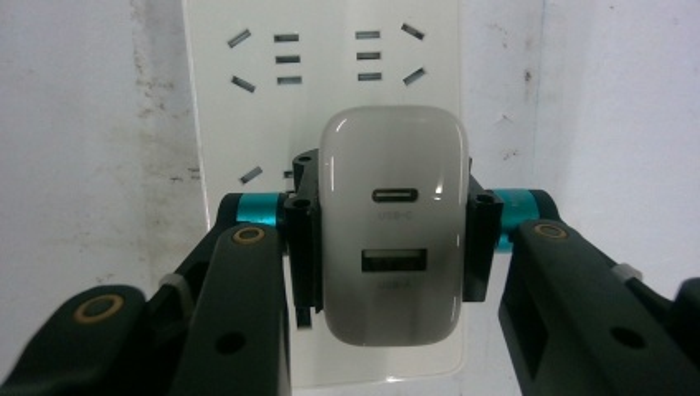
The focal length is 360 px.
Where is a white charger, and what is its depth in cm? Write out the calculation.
Position in the image: (395, 149)
Endpoints: (393, 106), (393, 345)
Apparent span = 345 − 106 = 239 px
True span ≈ 4.4 cm
Depth = focal length × true span ÷ apparent span = 360 × 4.4 ÷ 239 = 6.6 cm
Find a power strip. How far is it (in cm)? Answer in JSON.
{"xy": [297, 60], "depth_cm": 11.1}
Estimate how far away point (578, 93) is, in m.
0.147
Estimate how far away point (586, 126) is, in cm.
14.9
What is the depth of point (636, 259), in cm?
15.9
